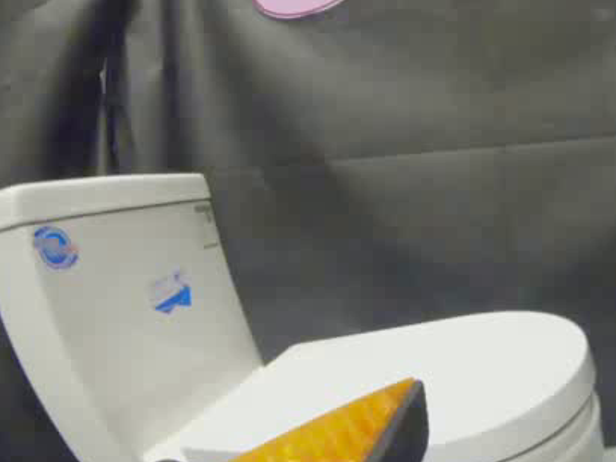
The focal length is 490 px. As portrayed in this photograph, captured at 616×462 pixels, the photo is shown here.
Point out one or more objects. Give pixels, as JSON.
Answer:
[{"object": "lid", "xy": [467, 382]}]

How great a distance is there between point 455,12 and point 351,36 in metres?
0.197

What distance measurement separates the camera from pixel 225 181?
0.986m

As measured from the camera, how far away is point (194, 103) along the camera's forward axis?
0.984m

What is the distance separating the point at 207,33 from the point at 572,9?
2.401 feet

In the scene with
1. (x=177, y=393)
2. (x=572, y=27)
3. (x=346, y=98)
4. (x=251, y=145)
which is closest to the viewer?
(x=177, y=393)

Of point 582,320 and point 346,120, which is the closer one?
point 582,320

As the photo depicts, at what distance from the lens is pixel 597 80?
67.2cm

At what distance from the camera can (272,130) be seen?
92.9 cm

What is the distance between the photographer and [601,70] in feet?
2.187

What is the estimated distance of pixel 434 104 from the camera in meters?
0.798

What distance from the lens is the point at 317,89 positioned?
88.3 cm

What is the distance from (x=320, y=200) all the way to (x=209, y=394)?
454 millimetres

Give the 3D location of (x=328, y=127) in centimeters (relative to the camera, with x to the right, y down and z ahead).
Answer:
(3.0, -20.7, 87.9)

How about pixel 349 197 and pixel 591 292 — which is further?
pixel 349 197

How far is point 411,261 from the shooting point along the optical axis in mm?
842

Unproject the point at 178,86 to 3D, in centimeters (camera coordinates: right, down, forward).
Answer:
(-29.8, -31.9, 98.7)

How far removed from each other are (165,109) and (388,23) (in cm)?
47.6
